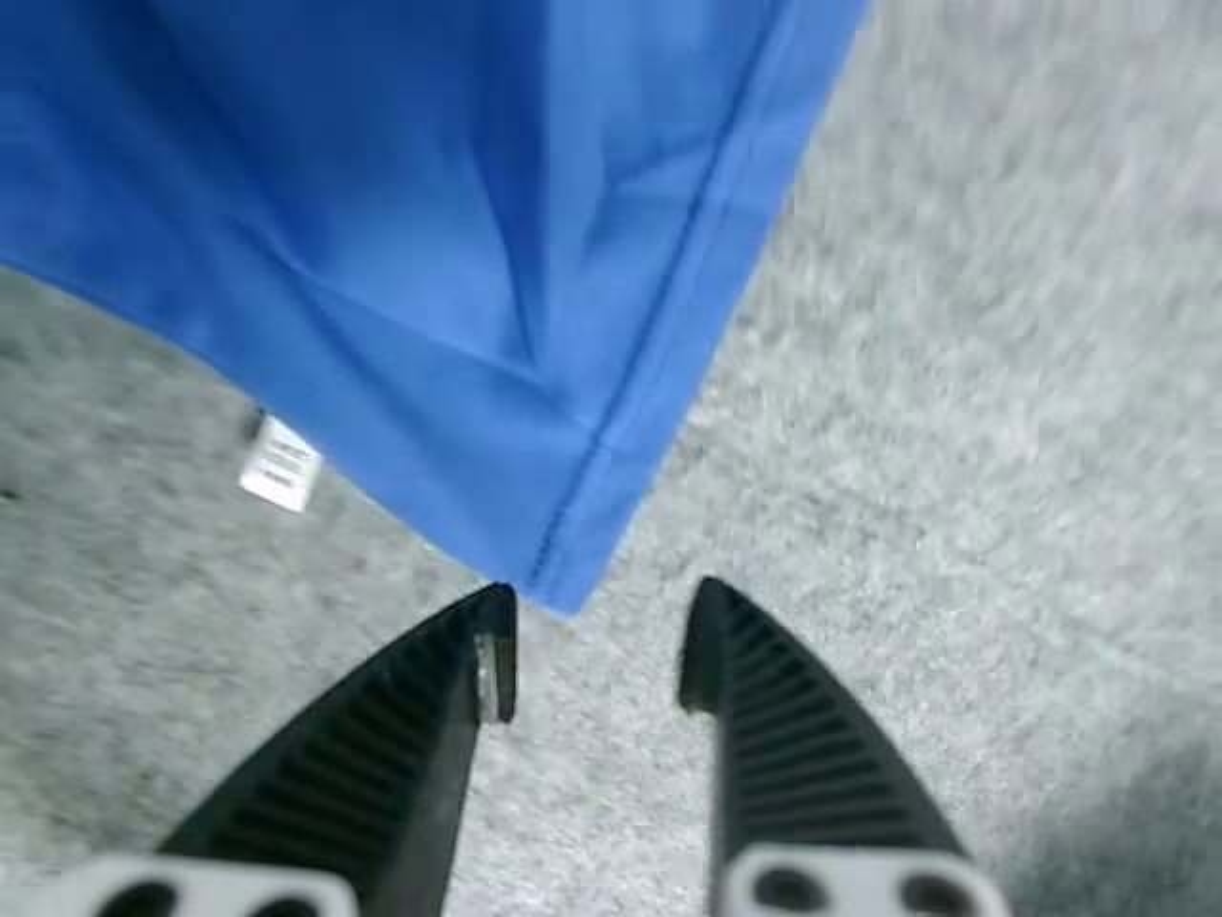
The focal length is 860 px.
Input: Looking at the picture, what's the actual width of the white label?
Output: around 1.6 centimeters
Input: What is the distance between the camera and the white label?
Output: around 20.5 centimeters
